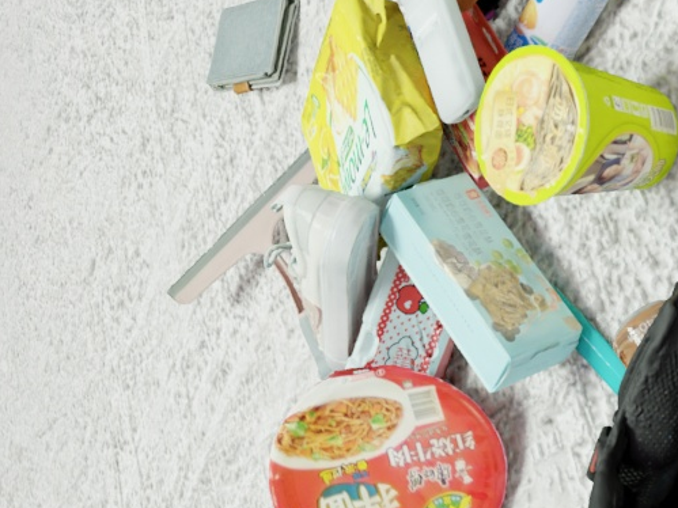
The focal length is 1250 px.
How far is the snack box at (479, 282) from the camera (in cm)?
98.2
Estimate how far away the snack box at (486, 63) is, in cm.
102.3
